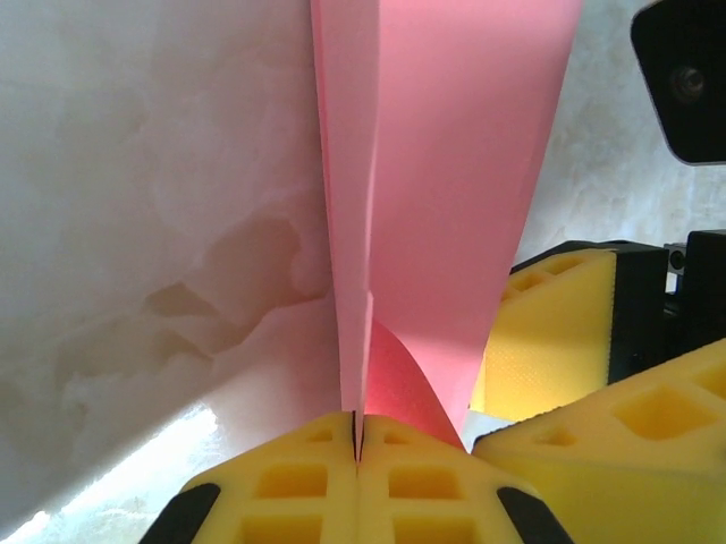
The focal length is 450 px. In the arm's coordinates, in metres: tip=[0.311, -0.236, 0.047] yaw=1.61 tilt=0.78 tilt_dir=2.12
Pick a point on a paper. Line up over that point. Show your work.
Paper: pixel (457, 107)
Going straight down, the gripper lands at: (278, 394)
Offset right in the picture ≈ 0.031 m
Offset up in the picture ≈ 0.073 m
Picture right, in the arm's axes = (cos(yaw), sin(yaw)) = (cos(1.61), sin(1.61)) = (-0.039, 0.999)
Picture up, in the arm's axes = (-sin(yaw), cos(yaw)) = (-0.999, -0.039)
Move = offset right * picture right + offset up * picture up = 0.031 * (-0.039, 0.999) + 0.073 * (-0.999, -0.039) = (-0.074, 0.028) m
Goal = tip + move = (0.311, -0.236) + (-0.074, 0.028) = (0.237, -0.208) m
Length of the move = sqrt((-0.074)^2 + 0.028^2) = 0.079 m
Lined up before moving (within 0.02 m)? 0.079 >= 0.02, so no
